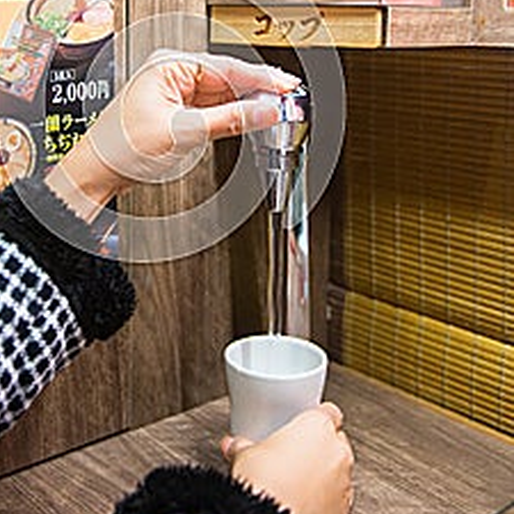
the white plastic cup at pixel <272, 382>, width
In cm, please.
Answer: 7.2 cm
I'm wondering how far the menu board at pixel <21, 35> is from the white plastic cup at pixel <272, 382>. In cm, please.
Answer: 32.0 cm
distance camera the white plastic cup at pixel <272, 382>
In cm, please.
Answer: 103.1 cm
